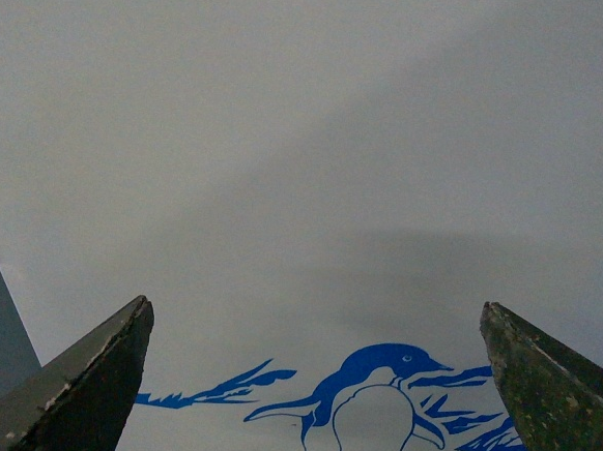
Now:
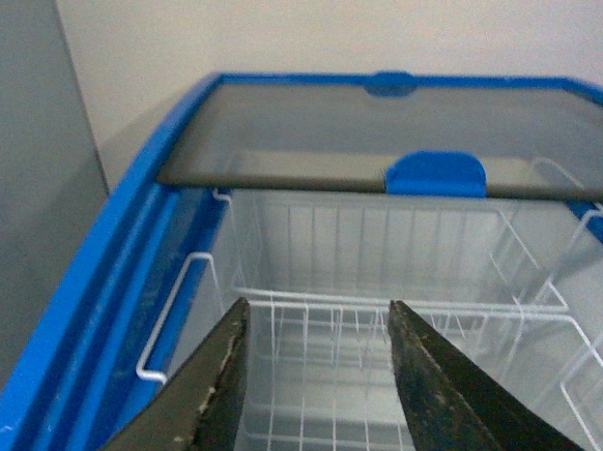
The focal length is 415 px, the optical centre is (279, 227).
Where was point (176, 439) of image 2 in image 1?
on the gripper
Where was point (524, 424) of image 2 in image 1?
on the gripper
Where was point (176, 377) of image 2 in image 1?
on the gripper
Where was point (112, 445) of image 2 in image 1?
on the gripper
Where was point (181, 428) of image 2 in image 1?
on the gripper
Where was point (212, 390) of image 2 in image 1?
on the gripper
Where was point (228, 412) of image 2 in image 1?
on the gripper
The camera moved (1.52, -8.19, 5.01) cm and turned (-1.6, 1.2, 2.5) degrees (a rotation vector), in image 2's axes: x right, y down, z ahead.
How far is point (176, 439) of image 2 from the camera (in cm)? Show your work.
In image 1: it moves with the camera, so can't triangulate
Depth by eye ~ 5.9 cm
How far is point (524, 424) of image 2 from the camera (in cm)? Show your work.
In image 1: it moves with the camera, so can't triangulate
Depth by eye ~ 6.2 cm
